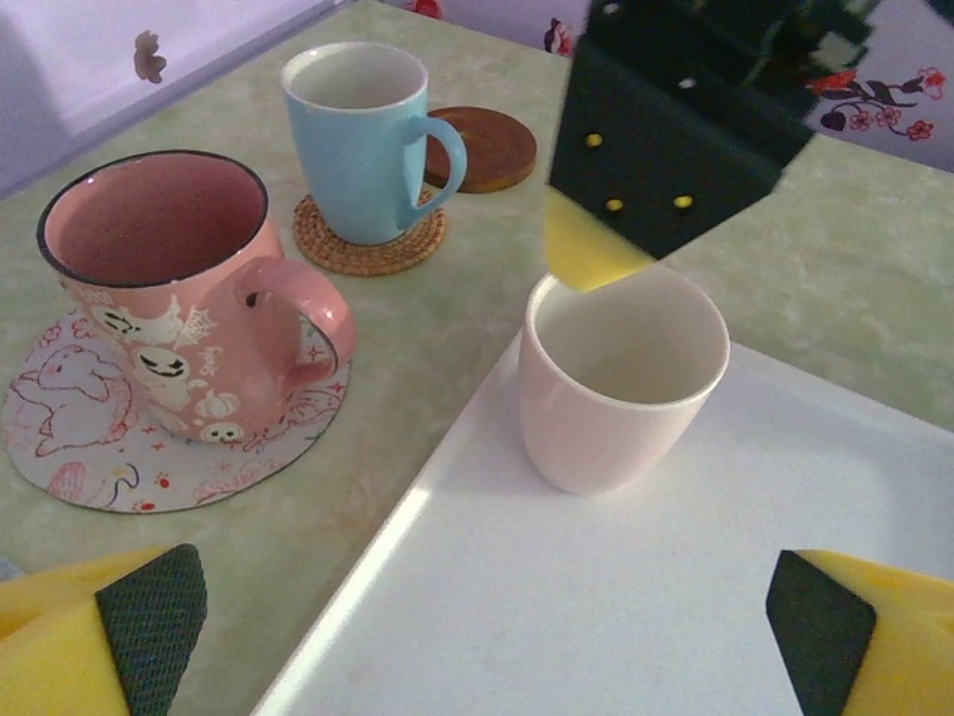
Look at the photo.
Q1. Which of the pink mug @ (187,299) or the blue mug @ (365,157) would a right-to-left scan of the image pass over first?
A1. the blue mug

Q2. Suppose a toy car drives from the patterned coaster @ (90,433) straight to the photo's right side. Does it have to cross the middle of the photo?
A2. yes

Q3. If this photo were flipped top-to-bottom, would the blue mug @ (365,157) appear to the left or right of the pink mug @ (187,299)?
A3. right

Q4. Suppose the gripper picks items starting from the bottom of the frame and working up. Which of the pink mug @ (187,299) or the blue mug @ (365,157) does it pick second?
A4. the blue mug

